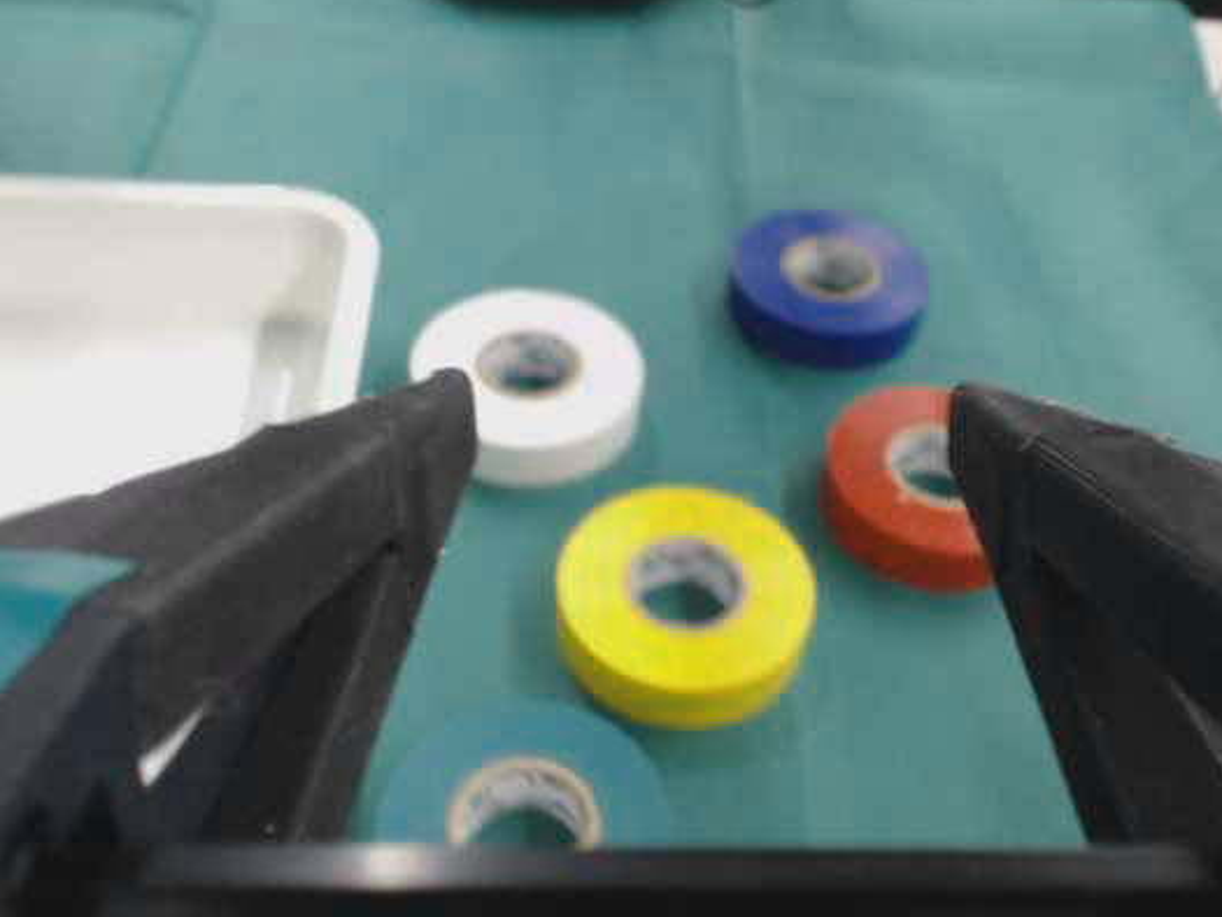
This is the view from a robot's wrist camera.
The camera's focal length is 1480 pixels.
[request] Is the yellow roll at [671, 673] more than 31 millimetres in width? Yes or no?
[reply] Yes.
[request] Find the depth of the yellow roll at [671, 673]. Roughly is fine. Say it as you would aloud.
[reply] Four hundred six millimetres.
